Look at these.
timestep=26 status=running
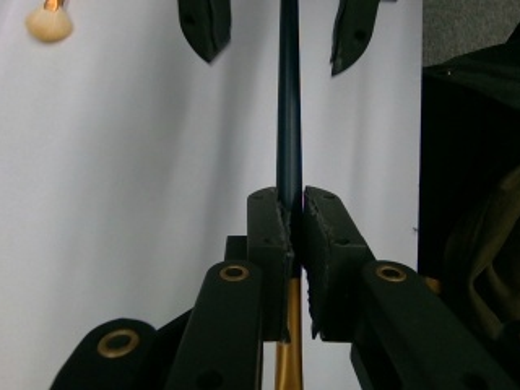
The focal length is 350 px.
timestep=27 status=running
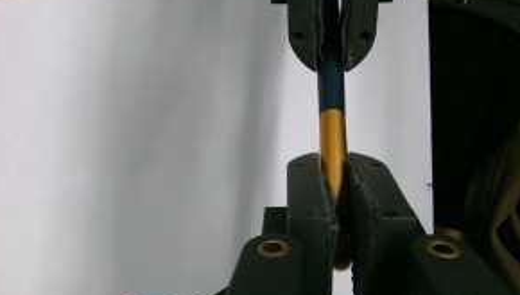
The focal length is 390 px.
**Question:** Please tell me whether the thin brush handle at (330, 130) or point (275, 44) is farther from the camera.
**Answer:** point (275, 44)

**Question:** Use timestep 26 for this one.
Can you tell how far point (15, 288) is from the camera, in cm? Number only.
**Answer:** 19.6

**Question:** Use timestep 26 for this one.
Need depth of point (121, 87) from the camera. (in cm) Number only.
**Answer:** 22.0

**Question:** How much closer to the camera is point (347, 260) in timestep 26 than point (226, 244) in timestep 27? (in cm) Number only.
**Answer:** 12.1

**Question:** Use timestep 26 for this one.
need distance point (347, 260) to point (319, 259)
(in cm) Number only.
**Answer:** 0.8

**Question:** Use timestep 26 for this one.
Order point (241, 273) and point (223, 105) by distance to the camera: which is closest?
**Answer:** point (241, 273)

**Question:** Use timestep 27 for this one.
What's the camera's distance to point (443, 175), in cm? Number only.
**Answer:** 28.3

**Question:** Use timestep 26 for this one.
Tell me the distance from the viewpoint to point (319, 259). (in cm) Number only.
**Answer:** 8.0

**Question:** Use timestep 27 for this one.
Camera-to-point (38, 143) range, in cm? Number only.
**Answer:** 21.3

